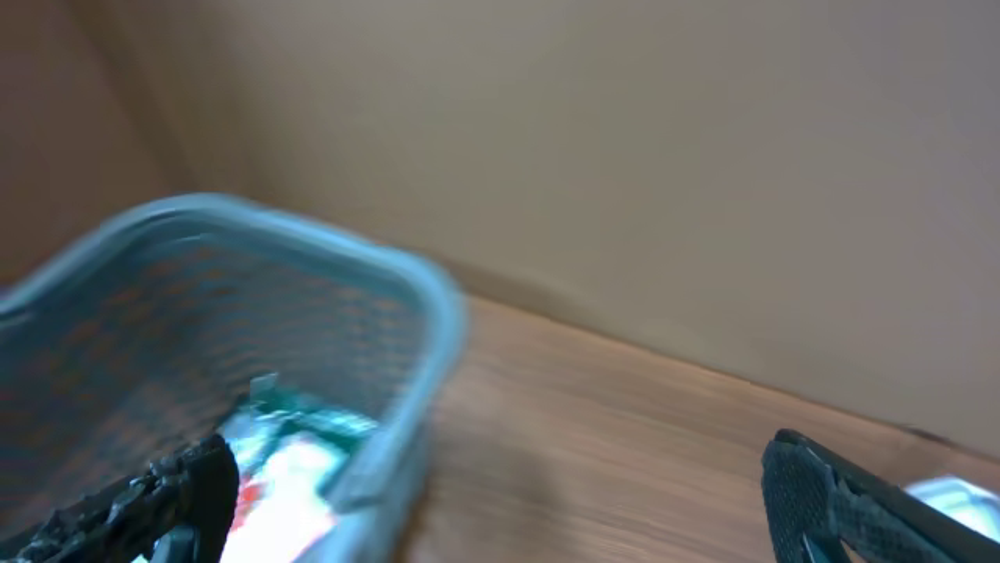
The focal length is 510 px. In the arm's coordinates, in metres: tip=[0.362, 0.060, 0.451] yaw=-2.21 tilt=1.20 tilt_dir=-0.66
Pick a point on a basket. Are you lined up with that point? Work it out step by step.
Basket: at (421, 304)
Where the gripper would land if lowered straight down: below the image
Gap right in the image ≈ -0.050 m
Gap up in the image ≈ 0.207 m
Image right, in the arm's axes = (cos(yaw), sin(yaw)) = (cos(-2.21), sin(-2.21)) = (-0.597, -0.803)
Image up, in the arm's axes = (-sin(yaw), cos(yaw)) = (0.803, -0.597)
Move = gap right × image right + gap up × image up = -0.050 × (-0.597, -0.803) + 0.207 × (0.803, -0.597) = (0.196, -0.083) m
Goal = tip + move = (0.362, 0.060) + (0.196, -0.083) = (0.558, -0.023) m
Distance to move = √(0.196² + (-0.083)²) = 0.213 m
Lined up (within 0.02 m)? 0.213 ≥ 0.02, so no
